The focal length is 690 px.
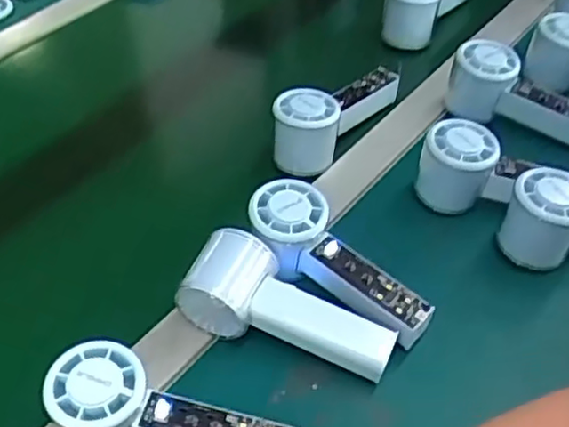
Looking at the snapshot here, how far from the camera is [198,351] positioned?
0.494m

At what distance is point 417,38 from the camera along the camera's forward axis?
767mm

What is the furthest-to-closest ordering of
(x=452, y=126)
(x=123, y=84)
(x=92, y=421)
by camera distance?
1. (x=123, y=84)
2. (x=452, y=126)
3. (x=92, y=421)

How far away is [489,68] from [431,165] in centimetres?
13.6

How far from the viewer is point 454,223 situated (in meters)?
0.569

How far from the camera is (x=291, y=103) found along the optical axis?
591 mm

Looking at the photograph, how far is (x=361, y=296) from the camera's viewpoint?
47.9 centimetres

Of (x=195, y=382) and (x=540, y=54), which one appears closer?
(x=195, y=382)

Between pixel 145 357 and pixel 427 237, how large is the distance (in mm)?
240

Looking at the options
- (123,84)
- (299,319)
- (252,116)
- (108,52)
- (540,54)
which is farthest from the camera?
(123,84)

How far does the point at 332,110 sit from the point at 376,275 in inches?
6.89

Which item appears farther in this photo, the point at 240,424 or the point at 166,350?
the point at 166,350

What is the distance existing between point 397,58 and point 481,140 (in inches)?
9.37

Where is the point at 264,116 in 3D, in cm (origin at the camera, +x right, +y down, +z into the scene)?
(-3.1, -14.9, 105.5)

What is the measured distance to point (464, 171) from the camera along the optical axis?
53.6cm

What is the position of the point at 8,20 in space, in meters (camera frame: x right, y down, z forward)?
(-0.333, -0.232, 0.824)

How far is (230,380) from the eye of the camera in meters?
0.476

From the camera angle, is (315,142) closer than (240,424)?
No

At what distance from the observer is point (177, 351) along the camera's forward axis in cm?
49.6

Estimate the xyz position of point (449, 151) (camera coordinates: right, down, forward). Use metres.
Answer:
(0.131, -0.049, 0.545)

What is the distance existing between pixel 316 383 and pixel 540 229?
0.652 feet

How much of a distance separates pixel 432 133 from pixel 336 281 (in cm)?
15.9

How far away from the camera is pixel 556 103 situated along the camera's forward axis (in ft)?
2.061
